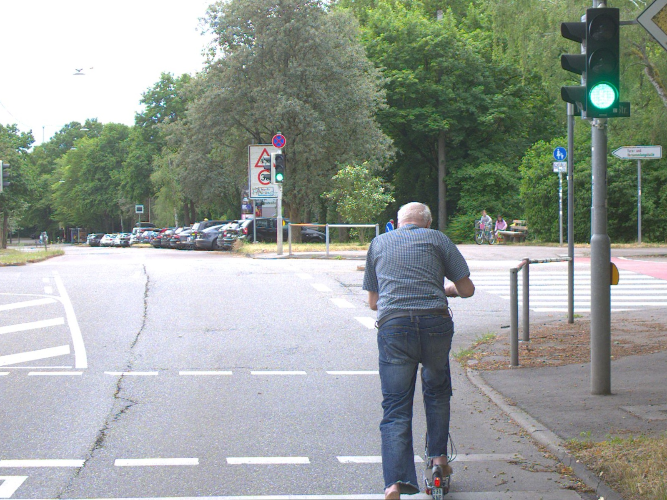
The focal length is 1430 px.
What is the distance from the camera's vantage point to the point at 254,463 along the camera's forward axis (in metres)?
9.11

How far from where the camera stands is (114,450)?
9468 mm

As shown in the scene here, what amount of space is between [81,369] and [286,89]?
3760cm

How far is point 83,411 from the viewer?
11.2 metres

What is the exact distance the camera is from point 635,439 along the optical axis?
9.41 metres

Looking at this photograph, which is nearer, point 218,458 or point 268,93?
point 218,458

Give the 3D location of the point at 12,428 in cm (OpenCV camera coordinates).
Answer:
(-231, 127, 1029)

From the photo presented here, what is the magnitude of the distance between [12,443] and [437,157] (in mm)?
54401

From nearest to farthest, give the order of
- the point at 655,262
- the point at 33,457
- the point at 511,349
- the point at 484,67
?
the point at 33,457 < the point at 511,349 < the point at 655,262 < the point at 484,67

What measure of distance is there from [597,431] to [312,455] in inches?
82.2

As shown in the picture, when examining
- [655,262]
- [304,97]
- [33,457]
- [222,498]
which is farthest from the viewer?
[304,97]

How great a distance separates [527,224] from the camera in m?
58.2

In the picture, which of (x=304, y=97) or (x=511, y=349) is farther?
(x=304, y=97)

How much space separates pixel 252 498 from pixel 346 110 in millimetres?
45006

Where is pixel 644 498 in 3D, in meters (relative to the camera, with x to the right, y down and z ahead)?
(1.58, 1.26, 7.26)

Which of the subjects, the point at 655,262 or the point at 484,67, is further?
the point at 484,67

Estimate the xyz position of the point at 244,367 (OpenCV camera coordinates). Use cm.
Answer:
(-88, 115, 1415)

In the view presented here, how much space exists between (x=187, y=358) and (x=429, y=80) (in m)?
45.9

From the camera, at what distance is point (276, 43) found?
50277 mm

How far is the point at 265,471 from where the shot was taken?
8.66m

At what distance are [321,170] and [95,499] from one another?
1759 inches

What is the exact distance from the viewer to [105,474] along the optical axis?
8.59 m

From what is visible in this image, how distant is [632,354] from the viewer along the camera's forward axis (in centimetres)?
1499
